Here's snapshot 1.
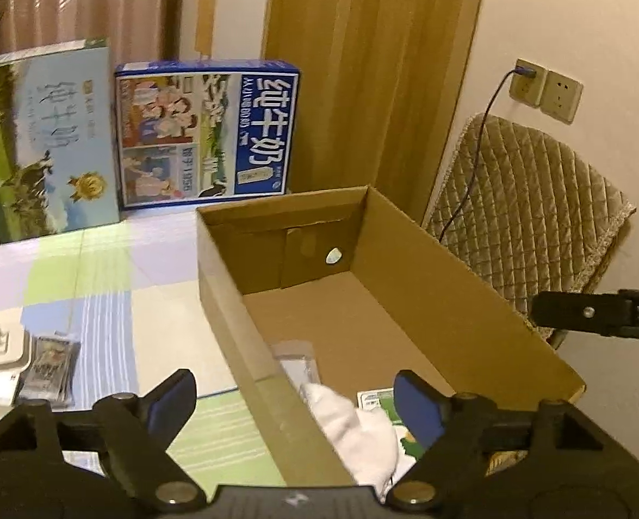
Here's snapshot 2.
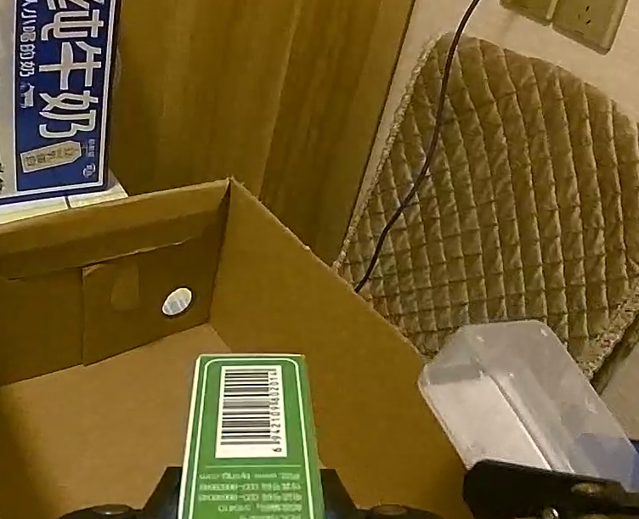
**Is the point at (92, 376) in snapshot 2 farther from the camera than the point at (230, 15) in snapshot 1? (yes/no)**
no

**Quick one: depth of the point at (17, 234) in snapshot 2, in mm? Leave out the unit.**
332

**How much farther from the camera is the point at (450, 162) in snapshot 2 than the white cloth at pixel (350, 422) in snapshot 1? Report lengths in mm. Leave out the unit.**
499

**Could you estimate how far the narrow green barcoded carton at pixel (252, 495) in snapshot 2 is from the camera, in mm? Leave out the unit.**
118

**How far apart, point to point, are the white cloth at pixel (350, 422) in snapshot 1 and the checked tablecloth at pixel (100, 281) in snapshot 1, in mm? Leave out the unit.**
355

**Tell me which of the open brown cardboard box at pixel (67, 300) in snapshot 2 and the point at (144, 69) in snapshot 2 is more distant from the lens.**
point at (144, 69) in snapshot 2

